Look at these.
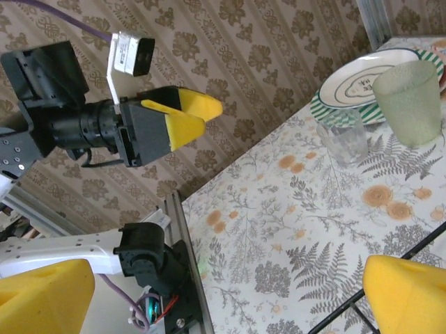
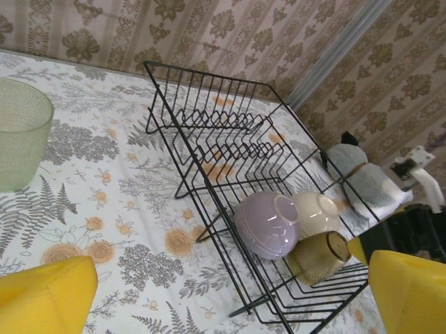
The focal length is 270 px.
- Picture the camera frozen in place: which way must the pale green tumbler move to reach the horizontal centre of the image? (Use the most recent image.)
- right
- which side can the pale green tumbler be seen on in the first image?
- right
